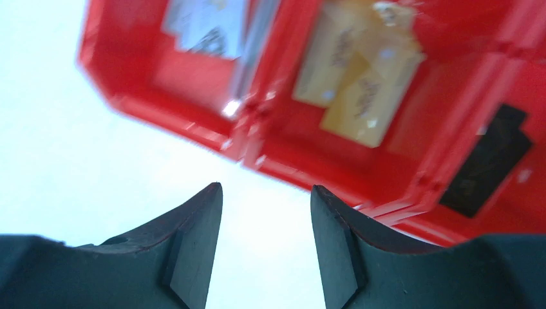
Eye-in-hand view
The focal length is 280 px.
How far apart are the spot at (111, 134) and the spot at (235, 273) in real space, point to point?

19.3 cm

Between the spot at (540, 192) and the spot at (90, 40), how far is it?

35.5 cm

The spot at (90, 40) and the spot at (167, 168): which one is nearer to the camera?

the spot at (90, 40)

